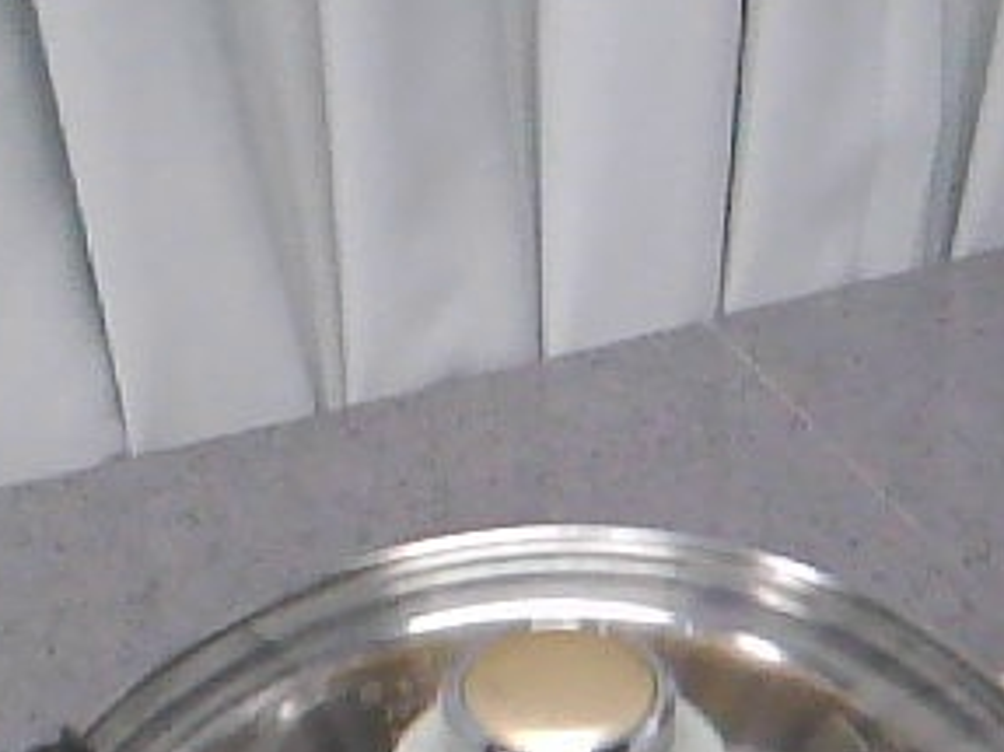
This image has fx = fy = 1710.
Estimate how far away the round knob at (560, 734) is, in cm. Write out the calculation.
Real size ≈ 4.1 cm
Edge pixels: (449, 734), (669, 734)
Size in the image = 669 − 449 = 220 px
Depth = focal length × real size / size in the image = 1710 × 4.1 / 220 = 31.9 cm
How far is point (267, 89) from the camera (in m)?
0.656
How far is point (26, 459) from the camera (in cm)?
70.0
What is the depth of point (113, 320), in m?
0.675
